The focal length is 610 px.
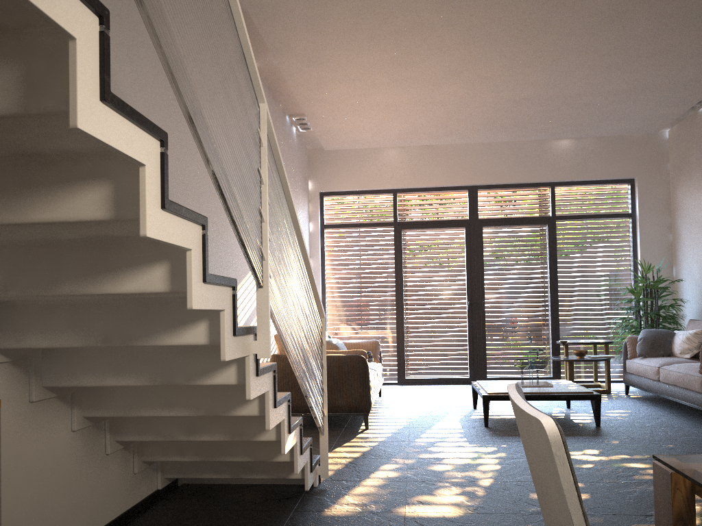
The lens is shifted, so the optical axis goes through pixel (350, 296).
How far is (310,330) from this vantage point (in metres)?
3.35

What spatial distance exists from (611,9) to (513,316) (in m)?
4.83

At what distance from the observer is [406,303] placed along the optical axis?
29.7ft

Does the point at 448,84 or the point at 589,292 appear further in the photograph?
the point at 589,292

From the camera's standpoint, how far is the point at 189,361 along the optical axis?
7.80 feet

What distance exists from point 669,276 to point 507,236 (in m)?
2.28

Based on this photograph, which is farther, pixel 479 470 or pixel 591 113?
pixel 591 113

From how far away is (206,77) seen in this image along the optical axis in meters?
1.73

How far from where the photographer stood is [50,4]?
1069 millimetres

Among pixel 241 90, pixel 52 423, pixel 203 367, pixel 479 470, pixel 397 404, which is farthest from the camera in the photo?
pixel 397 404

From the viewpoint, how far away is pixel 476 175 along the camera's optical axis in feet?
28.9

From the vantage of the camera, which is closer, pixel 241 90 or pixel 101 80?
pixel 101 80

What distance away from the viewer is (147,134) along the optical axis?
1448mm

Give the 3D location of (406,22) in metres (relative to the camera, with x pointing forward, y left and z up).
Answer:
(4.93, -0.45, 2.23)

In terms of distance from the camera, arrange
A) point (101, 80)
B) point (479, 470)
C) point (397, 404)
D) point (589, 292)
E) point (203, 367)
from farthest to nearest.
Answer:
point (589, 292), point (397, 404), point (479, 470), point (203, 367), point (101, 80)

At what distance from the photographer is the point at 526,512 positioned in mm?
3172

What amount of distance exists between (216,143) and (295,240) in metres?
1.20

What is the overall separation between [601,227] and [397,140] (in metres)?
3.23

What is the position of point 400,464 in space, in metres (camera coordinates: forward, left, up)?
(4.26, -0.35, -1.18)

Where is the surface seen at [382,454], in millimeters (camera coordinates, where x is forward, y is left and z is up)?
(4557, -239, -1188)

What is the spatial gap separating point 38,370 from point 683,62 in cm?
619

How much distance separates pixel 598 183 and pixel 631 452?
5314mm

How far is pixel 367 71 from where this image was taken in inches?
233
